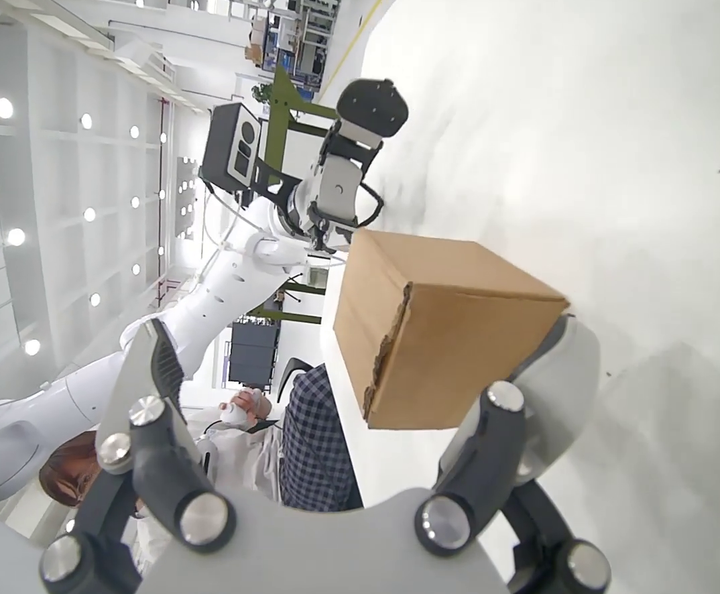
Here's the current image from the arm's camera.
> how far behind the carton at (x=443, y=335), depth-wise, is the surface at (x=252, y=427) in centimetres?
77.1 centimetres.
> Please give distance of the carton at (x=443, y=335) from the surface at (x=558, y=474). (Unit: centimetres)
8.3 centimetres.
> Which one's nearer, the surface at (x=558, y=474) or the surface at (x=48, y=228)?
The surface at (x=558, y=474).
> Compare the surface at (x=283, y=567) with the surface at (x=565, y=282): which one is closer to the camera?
The surface at (x=283, y=567).
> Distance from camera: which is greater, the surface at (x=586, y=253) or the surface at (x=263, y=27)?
The surface at (x=263, y=27).
